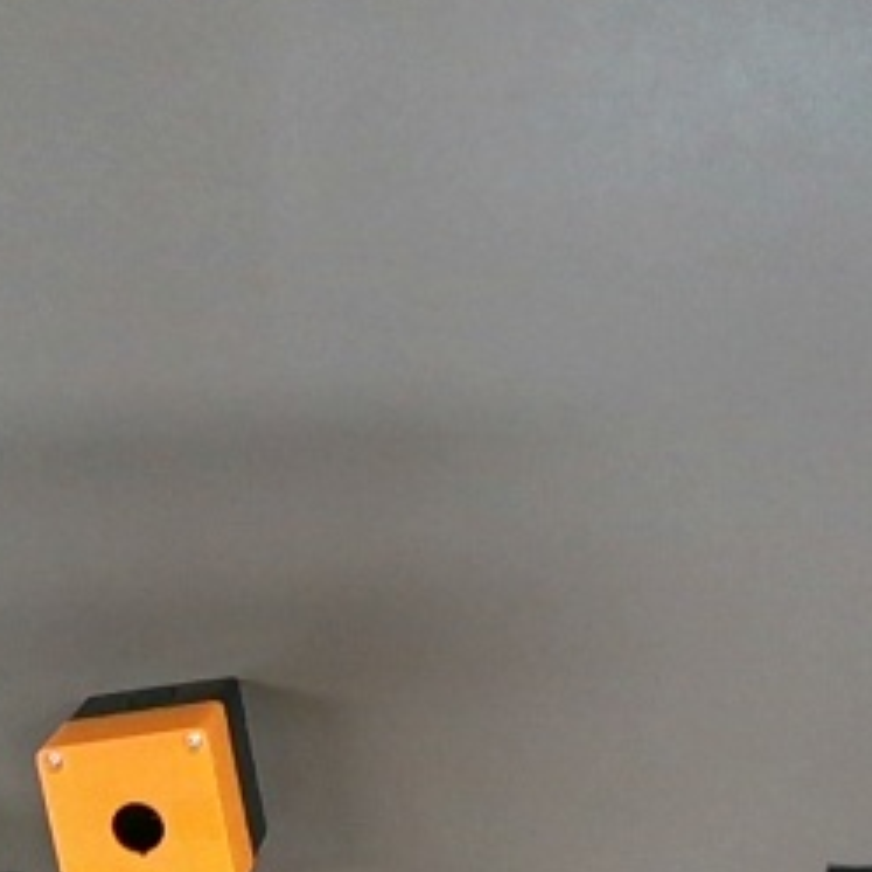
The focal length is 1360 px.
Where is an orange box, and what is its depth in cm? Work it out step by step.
Position in the image: (152, 807)
Endpoints: (49, 822), (256, 785)
Size in pixels = √((256 - 49)² + (822 - 785)²) = 210 px
True size ≈ 8.5 cm
Depth = focal length × true size / size in pixels = 1360 × 8.5 / 210 = 55.0 cm
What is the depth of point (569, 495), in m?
0.593
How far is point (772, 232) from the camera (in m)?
0.576
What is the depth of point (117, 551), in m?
0.600
